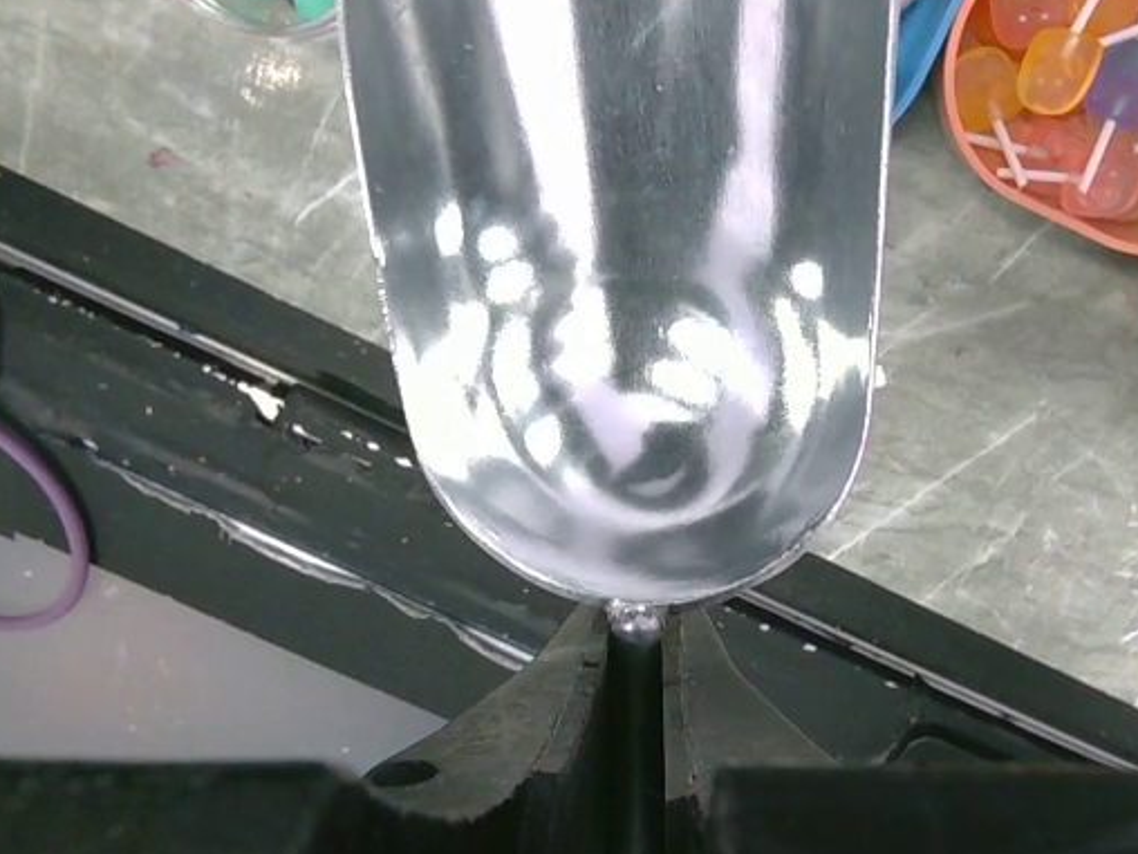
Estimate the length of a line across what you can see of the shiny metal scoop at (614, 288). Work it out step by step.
Real span ≈ 6.2 cm
Opposite edges: (381, 288), (877, 288)
Span in the image = 877 - 381 = 496 px
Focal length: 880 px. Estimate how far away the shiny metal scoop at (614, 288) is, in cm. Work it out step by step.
Depth = focal length × real span / span in the image = 880 × 6.2 / 496 = 11.0 cm
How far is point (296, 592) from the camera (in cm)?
38.3
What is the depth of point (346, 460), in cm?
35.7
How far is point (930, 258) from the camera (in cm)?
29.2
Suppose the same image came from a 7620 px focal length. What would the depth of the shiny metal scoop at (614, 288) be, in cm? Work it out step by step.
Depth = focal length × real span / span in the image = 7620 × 6.2 / 496 = 95.2 cm
